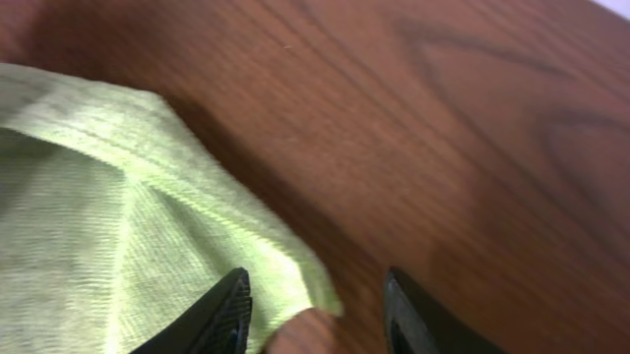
1. How far from the camera would you say the green fabric located at [132, 222] is (centimetres)? Round it.
15
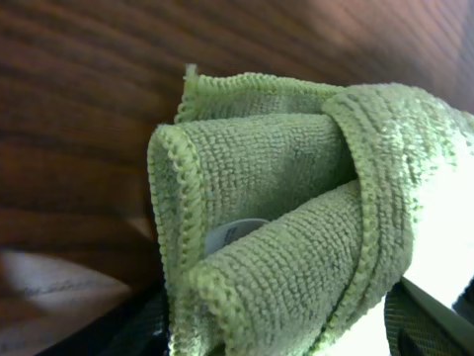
2. How far from the camera would you say the cloth located at [335, 161] is (centimetres)? Round it.
9
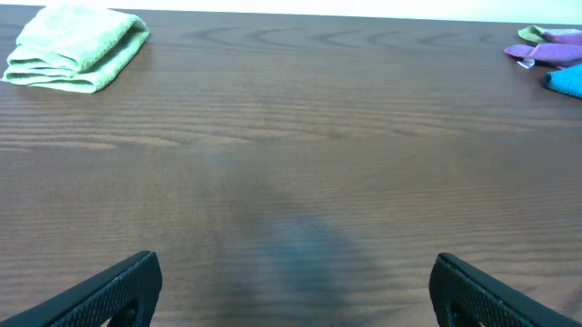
3. How far from the camera would you say the green fabric located at [79, 41] is (centimetres)? Round it.
35
